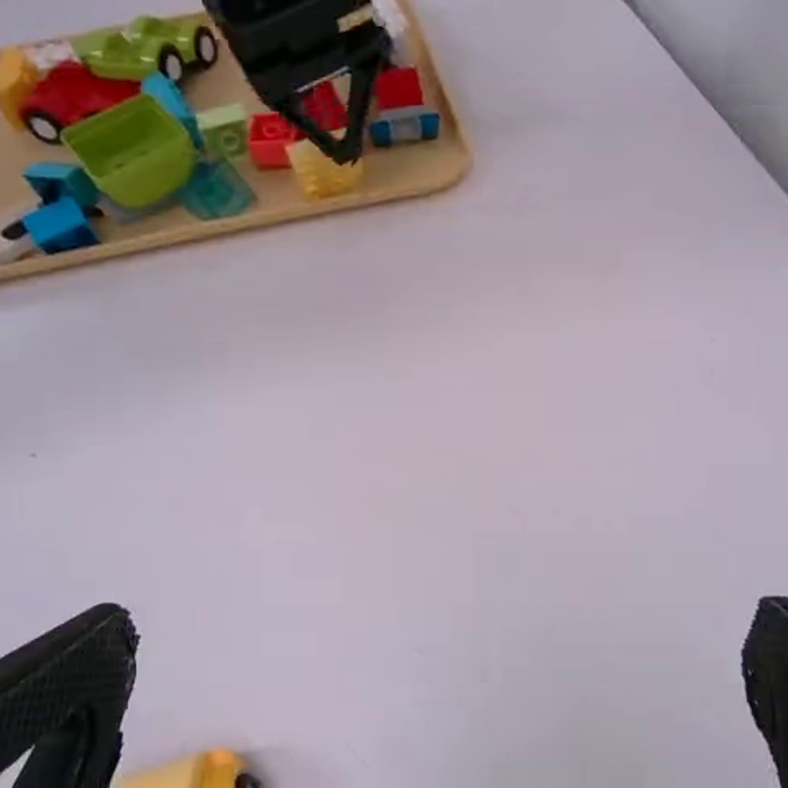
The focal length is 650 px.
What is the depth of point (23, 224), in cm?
38.5
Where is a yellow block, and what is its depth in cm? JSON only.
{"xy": [17, 74], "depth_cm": 47.6}
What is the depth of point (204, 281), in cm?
39.5
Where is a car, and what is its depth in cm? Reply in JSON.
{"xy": [155, 45], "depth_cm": 46.7}
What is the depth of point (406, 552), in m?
0.299
